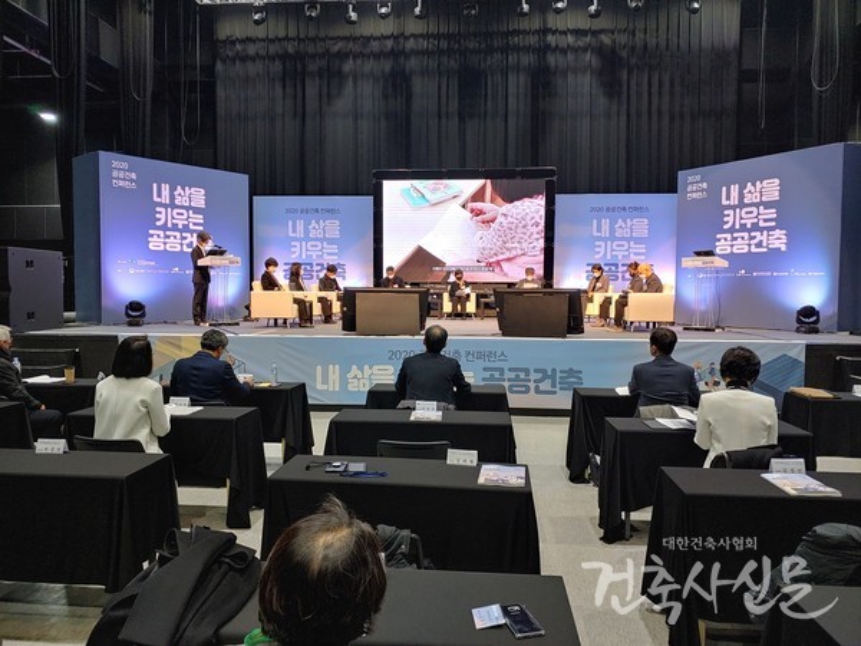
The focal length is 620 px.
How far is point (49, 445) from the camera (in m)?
3.321
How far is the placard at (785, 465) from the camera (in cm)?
313.1
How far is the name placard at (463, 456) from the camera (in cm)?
326.2
